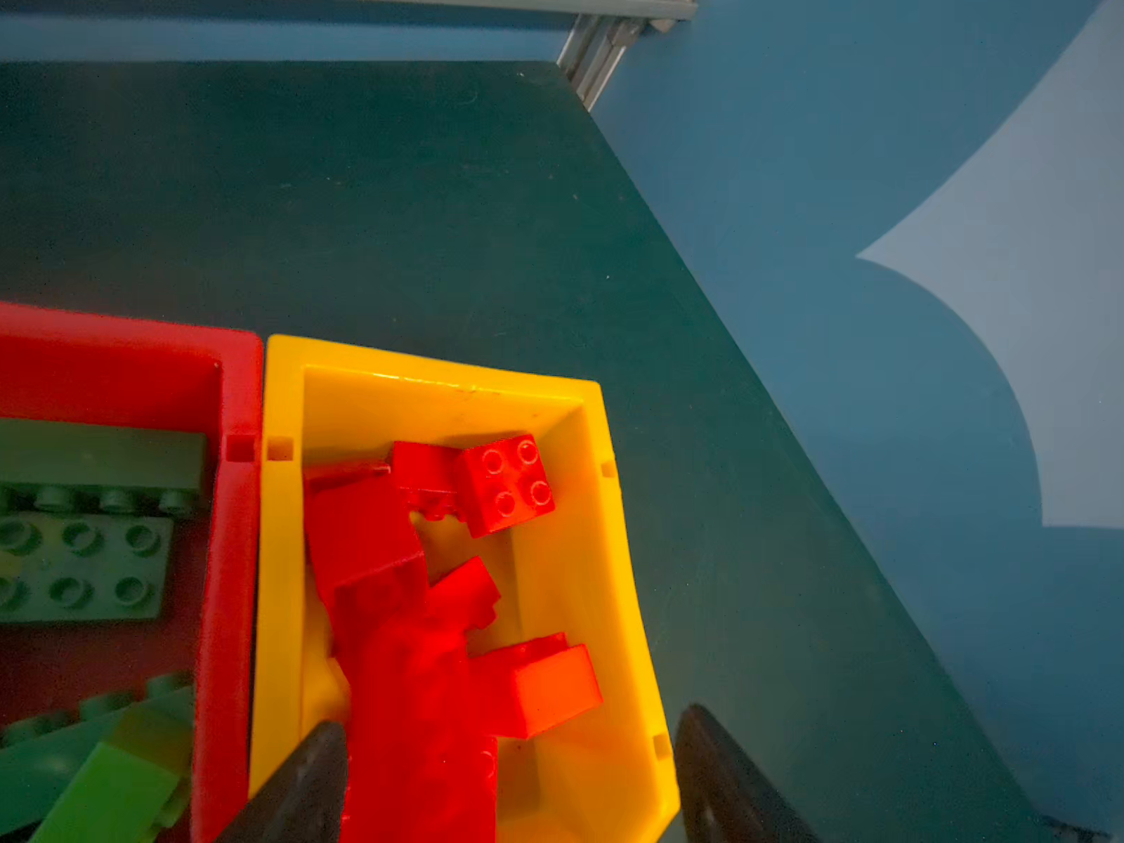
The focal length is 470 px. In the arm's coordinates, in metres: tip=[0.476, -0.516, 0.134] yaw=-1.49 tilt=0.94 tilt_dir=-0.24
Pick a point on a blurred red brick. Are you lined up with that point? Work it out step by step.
Blurred red brick: at (416, 694)
Going straight down, the gripper lands at: (425, 721)
Error right in the image ≈ -0.004 m
Error up in the image ≈ 0.006 m
Image right, in the arm's axes = (cos(yaw), sin(yaw)) = (cos(-1.49), sin(-1.49)) = (0.081, -0.997)
Image up, in the arm's axes = (-sin(yaw), cos(yaw)) = (0.997, 0.081)
Move = error right × image right + error up × image up = -0.004 × (0.081, -0.997) + 0.006 × (0.997, 0.081) = (0.006, 0.004) m
New position = tip + move = (0.476, -0.516) + (0.006, 0.004) = (0.482, -0.512) m
Distance to move = √(0.006² + 0.004²) = 0.007 m
Lined up (within 0.02 m)? 0.007 < 0.02, so yes
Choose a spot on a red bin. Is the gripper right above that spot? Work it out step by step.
Red bin: at (237, 525)
Going straight down, the gripper lands at: (425, 721)
Error right in the image ≈ -0.058 m
Error up in the image ≈ 0.044 m
Image right, in the arm's axes = (cos(yaw), sin(yaw)) = (cos(-1.49), sin(-1.49)) = (0.081, -0.997)
Image up, in the arm's axes = (-sin(yaw), cos(yaw)) = (0.997, 0.081)
Move = error right × image right + error up × image up = -0.058 × (0.081, -0.997) + 0.044 × (0.997, 0.081) = (0.039, 0.061) m
New position = tip + move = (0.476, -0.516) + (0.039, 0.061) = (0.515, -0.455) m
Distance to move = √(0.039² + 0.061²) = 0.072 m
Lined up (within 0.02 m)? 0.072 ≥ 0.02, so no
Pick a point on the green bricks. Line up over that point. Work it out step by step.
Green bricks: at (44, 563)
Going straight down, the gripper lands at: (425, 721)
Error right in the image ≈ -0.114 m
Error up in the image ≈ 0.042 m
Image right, in the arm's axes = (cos(yaw), sin(yaw)) = (cos(-1.49), sin(-1.49)) = (0.081, -0.997)
Image up, in the arm's axes = (-sin(yaw), cos(yaw)) = (0.997, 0.081)
Move = error right × image right + error up × image up = -0.114 × (0.081, -0.997) + 0.042 × (0.997, 0.081) = (0.033, 0.117) m
New position = tip + move = (0.476, -0.516) + (0.033, 0.117) = (0.509, -0.399) m
Distance to move = √(0.033² + 0.117²) = 0.122 m
Already lined up (within 0.02 m)? 0.122 ≥ 0.02, so no
